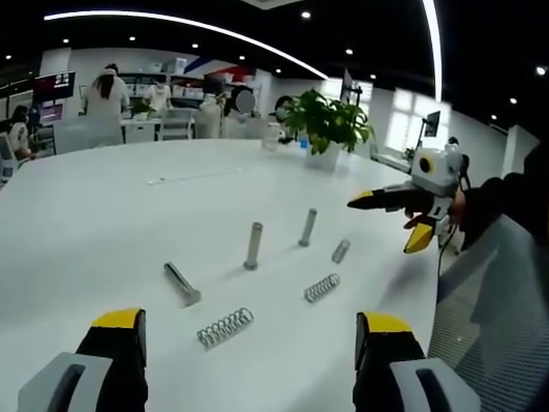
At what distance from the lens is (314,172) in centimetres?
83.4

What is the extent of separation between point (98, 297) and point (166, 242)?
12.4 centimetres

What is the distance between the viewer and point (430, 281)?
0.28 m

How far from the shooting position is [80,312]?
0.414 feet

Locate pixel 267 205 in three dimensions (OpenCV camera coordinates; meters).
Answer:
(-0.015, -0.001, 0.441)

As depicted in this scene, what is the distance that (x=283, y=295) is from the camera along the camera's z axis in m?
0.22

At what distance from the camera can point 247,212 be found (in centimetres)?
39.7

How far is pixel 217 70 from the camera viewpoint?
530.6 centimetres

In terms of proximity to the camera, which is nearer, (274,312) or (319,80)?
(274,312)

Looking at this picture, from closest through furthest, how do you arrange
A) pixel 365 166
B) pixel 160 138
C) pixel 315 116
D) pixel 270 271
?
pixel 270 271
pixel 315 116
pixel 365 166
pixel 160 138

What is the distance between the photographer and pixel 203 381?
117 millimetres

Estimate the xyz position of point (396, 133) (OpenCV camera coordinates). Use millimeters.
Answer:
(3026, -1791, 4582)

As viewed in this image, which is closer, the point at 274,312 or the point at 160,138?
the point at 274,312

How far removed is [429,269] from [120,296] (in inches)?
18.35

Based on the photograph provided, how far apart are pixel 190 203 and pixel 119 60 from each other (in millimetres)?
5738

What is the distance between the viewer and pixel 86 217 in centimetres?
26.3

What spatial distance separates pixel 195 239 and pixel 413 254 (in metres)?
0.39

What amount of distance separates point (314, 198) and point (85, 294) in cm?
50.5

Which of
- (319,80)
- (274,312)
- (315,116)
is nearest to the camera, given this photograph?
(274,312)

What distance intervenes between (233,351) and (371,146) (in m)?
4.29

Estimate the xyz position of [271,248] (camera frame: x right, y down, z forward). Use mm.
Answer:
(-4, 60, 302)

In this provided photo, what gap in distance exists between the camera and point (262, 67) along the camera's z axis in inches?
236.51

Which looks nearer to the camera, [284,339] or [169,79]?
[284,339]
